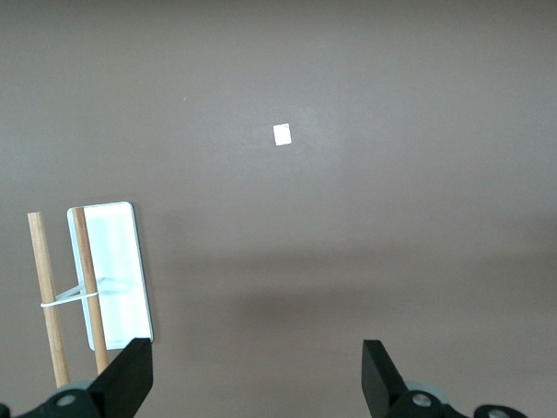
[request] depth of the small white tag at (283, 135)
Answer in cm.
[reply] 55.7cm
[request] What is the distance between the camera and the white tray at (113, 273) (cm)?
[reply] 58.3cm
[request] Report the depth value at pixel (402, 321). Answer in cm.
[reply] 57.3cm
[request] How far away from the viewer does pixel (356, 353) sit (cm)?
[reply] 58.0cm
[request] Estimate the distance from the camera to pixel (16, 156). Answer in cm.
[reply] 57.8cm
